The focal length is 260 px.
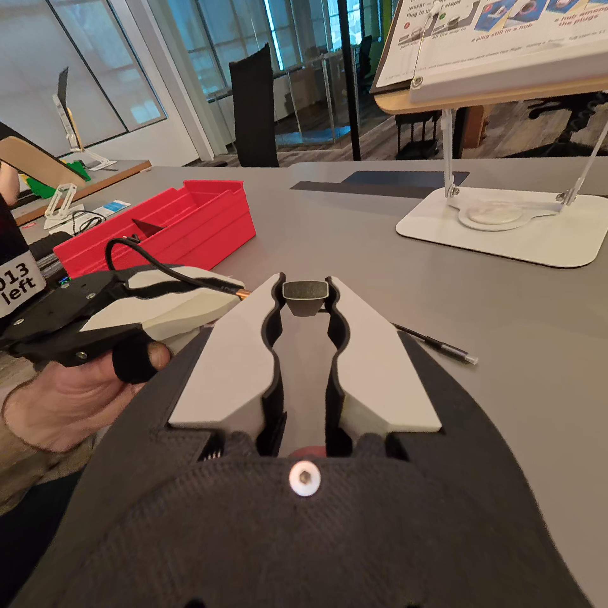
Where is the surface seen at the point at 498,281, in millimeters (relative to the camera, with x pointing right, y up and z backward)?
(217, 25, -285)

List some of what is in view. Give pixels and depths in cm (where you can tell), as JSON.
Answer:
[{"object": "plug", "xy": [243, 294]}, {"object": "grey table", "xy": [362, 263], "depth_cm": 36.9}, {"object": "hub", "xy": [304, 294], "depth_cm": 11.5}, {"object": "red bin", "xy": [184, 224], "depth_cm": 39.0}]

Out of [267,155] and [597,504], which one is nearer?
[597,504]

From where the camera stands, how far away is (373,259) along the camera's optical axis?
370 mm

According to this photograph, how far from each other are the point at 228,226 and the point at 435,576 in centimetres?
48.0

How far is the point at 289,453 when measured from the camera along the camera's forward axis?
0.692ft

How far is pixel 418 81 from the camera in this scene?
0.285m

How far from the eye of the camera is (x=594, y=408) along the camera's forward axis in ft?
0.600

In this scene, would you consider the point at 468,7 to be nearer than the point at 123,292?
No

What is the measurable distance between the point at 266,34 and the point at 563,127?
5.389 meters

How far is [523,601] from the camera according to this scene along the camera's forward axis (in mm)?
37

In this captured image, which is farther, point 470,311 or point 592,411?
point 470,311

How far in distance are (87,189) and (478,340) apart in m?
1.905

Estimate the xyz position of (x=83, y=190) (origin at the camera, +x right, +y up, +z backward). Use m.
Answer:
(-1.204, 0.619, -1.395)

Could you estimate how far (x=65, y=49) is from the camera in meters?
3.353

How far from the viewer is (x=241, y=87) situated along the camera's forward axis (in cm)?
118.7

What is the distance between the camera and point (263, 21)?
475.3 centimetres

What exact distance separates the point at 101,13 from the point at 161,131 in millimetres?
1386
